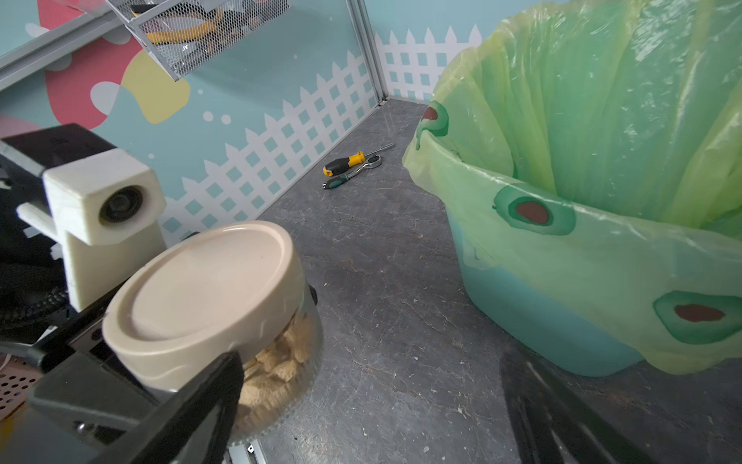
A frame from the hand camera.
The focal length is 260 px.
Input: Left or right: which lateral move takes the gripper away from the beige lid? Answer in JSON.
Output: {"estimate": "right"}
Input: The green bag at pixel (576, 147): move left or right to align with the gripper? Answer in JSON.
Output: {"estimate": "left"}
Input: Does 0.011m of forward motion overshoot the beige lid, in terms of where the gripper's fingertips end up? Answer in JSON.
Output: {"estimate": false}
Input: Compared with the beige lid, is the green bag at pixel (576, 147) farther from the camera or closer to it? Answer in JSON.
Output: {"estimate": "farther"}
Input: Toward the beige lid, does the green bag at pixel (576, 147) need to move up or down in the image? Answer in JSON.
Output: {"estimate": "down"}
